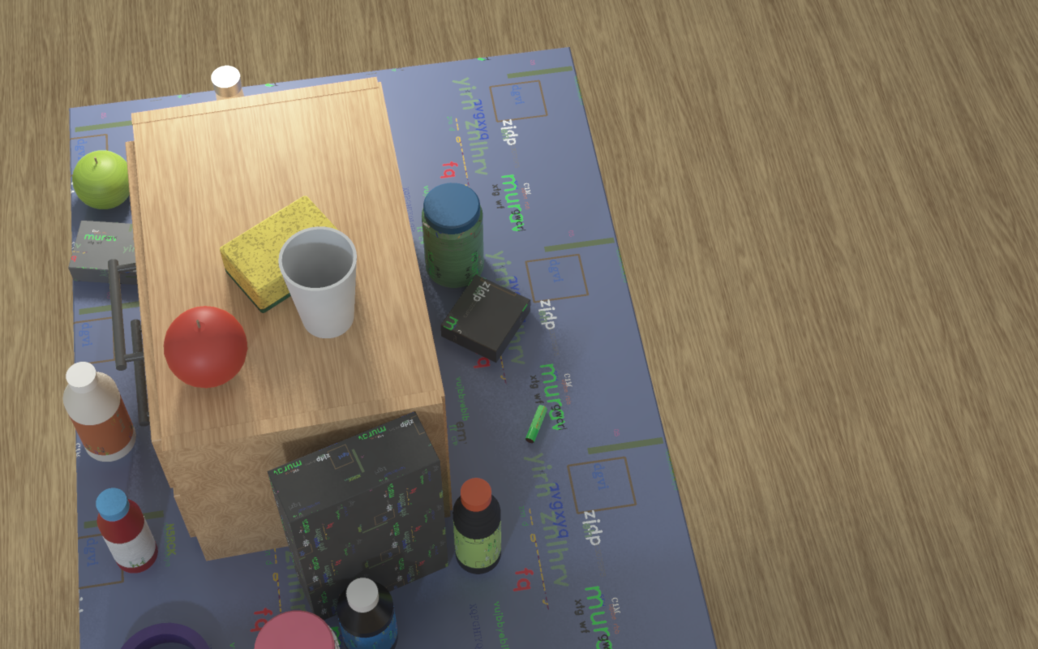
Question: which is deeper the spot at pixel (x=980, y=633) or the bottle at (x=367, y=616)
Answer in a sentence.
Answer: Ranking the spot at pixel (x=980, y=633) and the bottle at (x=367, y=616) by depth, the farther comes out as the spot at pixel (x=980, y=633).

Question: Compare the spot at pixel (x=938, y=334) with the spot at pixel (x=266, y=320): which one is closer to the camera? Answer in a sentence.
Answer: Between the spot at pixel (x=266, y=320) and the spot at pixel (x=938, y=334), the nearer to the camera turns out to be the spot at pixel (x=266, y=320).

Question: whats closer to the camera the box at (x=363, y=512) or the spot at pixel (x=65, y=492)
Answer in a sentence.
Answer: Of the box at (x=363, y=512) and the spot at pixel (x=65, y=492), the shallower in depth is the box at (x=363, y=512).

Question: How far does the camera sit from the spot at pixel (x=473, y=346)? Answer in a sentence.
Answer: From where the picture was taken, the spot at pixel (x=473, y=346) is about 1.77 m away.

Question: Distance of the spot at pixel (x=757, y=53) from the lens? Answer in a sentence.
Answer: The scene depth at the spot at pixel (x=757, y=53) is 3.29 m.

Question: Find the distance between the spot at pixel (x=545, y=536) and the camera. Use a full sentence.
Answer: The camera's distance to the spot at pixel (x=545, y=536) comes out to 1.66 m.

